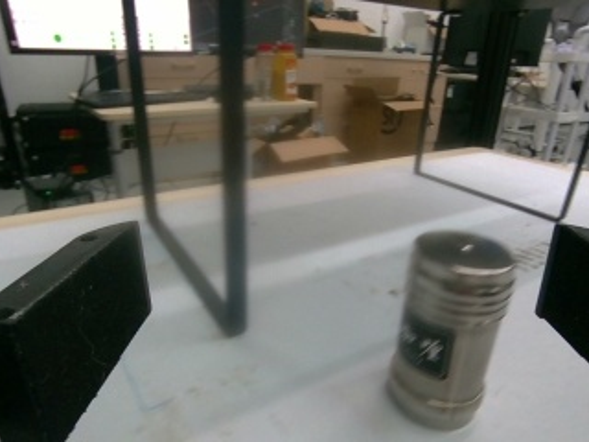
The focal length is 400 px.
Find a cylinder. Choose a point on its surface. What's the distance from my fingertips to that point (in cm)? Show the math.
Where the fingertips would meet: at (336, 248), depth ≈ 11.4 cm
Cylinder: at (451, 326), depth ≈ 15.4 cm
Ahead = object depth - fingertip depth = 15.4 - 11.4 = 4.0 cm
Right of the fingertips ≈ 4.8 cm
Down from the fingertips ≈ 3.3 cm
Straight-line distance = √(ahead² + right² + down²) = √(4.0² + 4.8² + 3.3²) = 7.1 cm
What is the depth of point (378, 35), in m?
3.057
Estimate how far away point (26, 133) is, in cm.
230.2
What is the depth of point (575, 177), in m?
0.389
